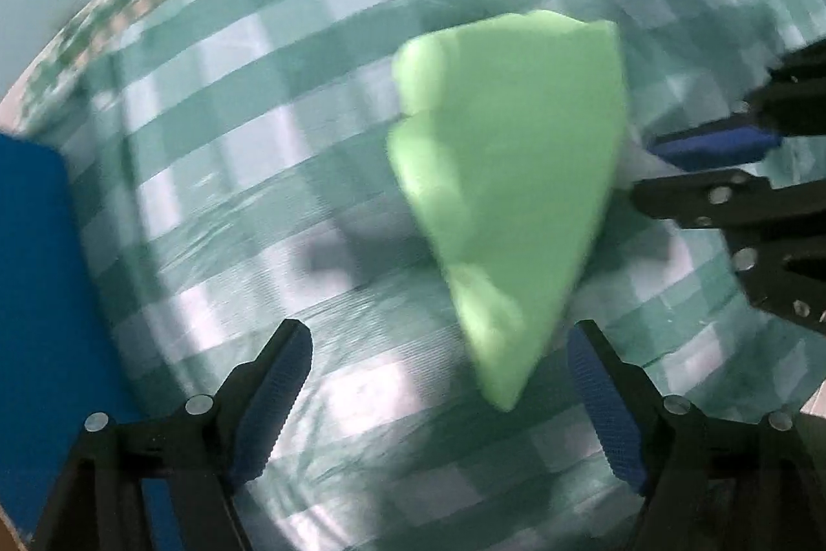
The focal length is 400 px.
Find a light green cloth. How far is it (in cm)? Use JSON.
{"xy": [505, 144], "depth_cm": 15.7}
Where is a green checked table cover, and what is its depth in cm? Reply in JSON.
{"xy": [240, 200], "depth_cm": 16.0}
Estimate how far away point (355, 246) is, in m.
0.159
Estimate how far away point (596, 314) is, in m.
0.159
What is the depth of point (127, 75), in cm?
16.2
